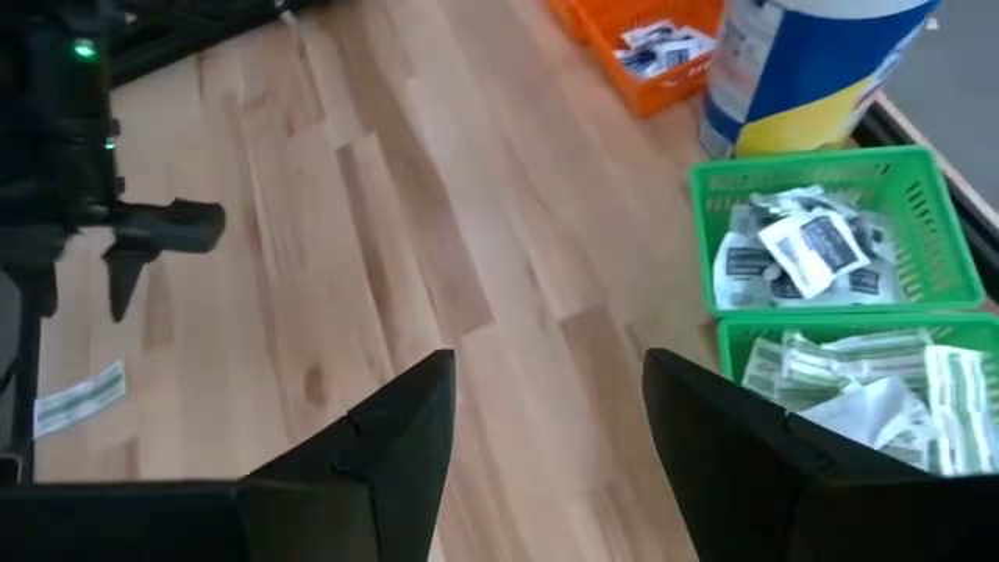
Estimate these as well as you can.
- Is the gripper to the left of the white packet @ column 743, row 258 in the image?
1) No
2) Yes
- 2
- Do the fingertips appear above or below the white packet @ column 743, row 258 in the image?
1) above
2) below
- 2
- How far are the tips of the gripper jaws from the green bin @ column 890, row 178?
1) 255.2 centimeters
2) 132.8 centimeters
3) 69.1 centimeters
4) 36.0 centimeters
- 4
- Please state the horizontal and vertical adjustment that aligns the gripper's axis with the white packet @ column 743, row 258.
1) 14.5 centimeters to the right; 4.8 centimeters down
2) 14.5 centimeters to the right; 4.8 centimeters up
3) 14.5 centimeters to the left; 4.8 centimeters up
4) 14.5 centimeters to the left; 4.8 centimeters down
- 1
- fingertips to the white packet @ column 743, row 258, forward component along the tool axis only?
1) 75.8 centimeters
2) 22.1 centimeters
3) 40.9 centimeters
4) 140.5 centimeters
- 2
